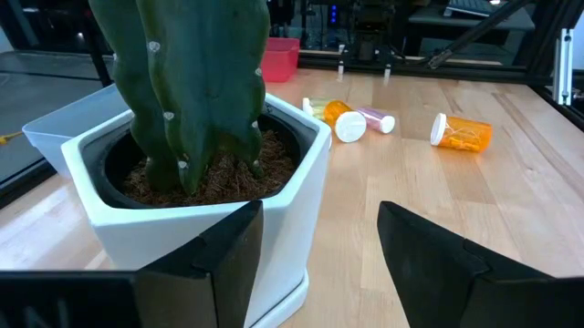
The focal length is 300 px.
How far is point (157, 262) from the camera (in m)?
0.064
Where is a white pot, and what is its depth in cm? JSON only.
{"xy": [140, 233], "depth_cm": 11.0}
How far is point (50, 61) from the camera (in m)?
3.508
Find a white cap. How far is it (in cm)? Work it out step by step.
Pixel: (351, 123)
Edge pixels: (338, 138), (362, 114)
Apparent size = √((362 - 338)² + (138 - 114)²) = 34 px
Real size ≈ 4.7 cm
Depth = focal length · real size / apparent size = 300 · 4.7 / 34 = 41.5 cm
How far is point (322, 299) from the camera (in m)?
0.238
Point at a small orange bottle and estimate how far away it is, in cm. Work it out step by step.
Pixel: (459, 133)
Edge pixels: (458, 149), (464, 119)
Apparent size = √((464 - 458)² + (149 - 119)²) = 31 px
Real size ≈ 4.2 cm
Depth = focal length · real size / apparent size = 300 · 4.2 / 31 = 40.6 cm
